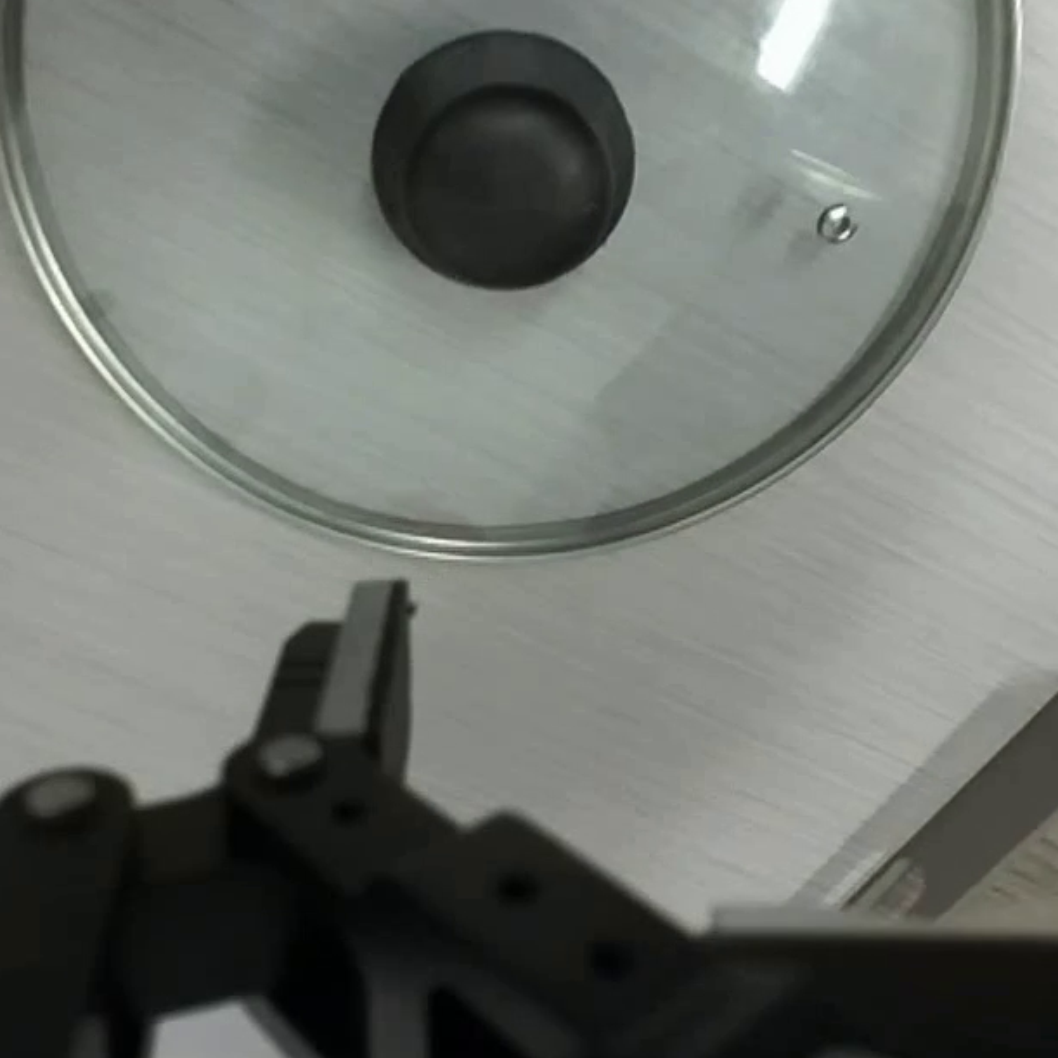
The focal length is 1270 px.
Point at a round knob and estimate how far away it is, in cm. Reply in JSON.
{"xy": [499, 134], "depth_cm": 27.2}
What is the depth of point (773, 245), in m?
0.334
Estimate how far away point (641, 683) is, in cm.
40.7
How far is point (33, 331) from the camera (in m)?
0.345
